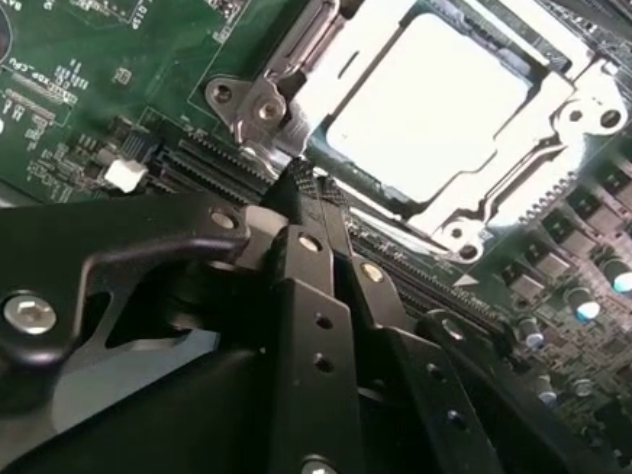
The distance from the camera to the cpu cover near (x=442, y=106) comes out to 15.6 centimeters.
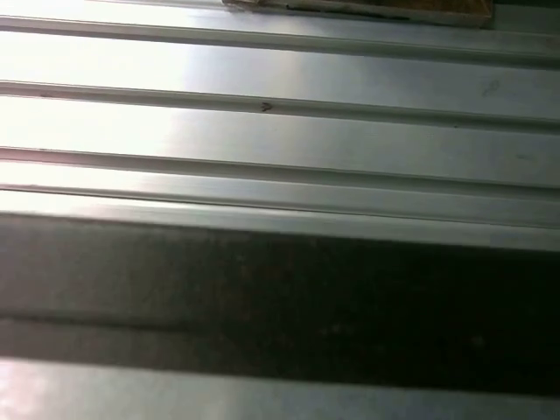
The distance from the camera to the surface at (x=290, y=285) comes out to 20.1 centimeters.
